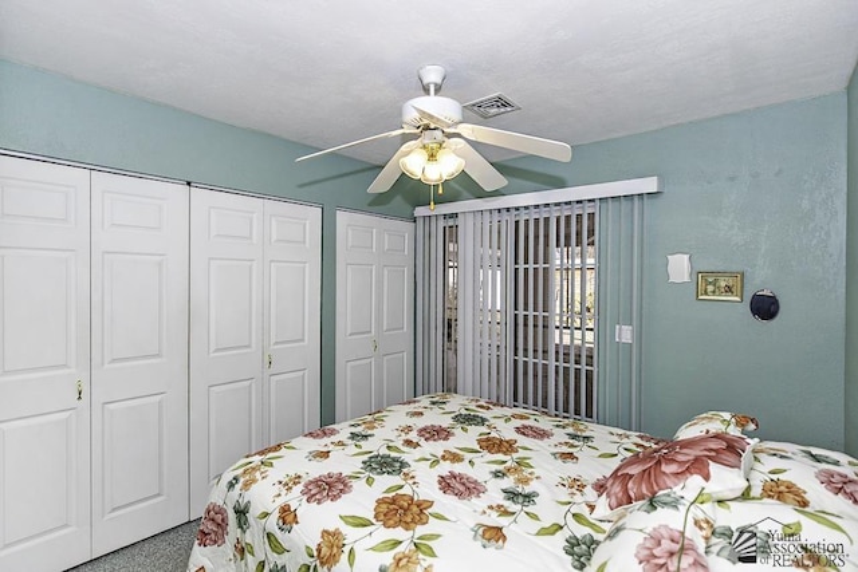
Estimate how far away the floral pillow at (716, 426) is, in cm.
170.8
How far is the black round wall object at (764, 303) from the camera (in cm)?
263.7
